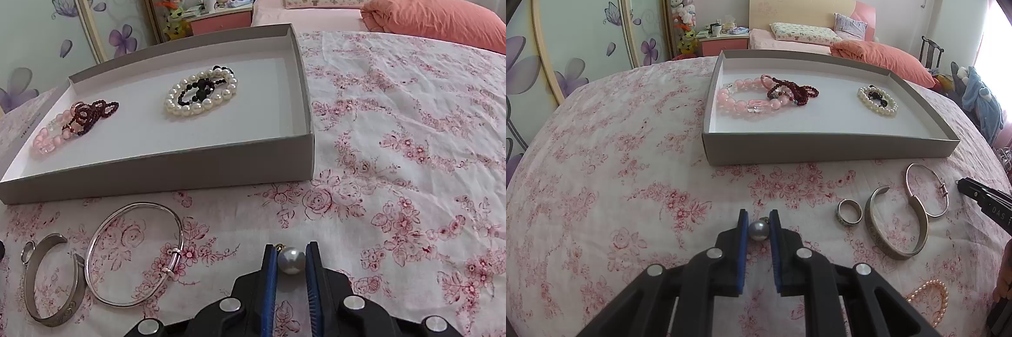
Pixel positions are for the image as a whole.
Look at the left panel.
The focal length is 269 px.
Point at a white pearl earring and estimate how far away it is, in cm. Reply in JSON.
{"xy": [292, 260], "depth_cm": 11.9}
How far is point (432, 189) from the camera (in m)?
0.151
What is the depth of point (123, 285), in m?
0.120
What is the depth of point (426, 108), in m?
0.205
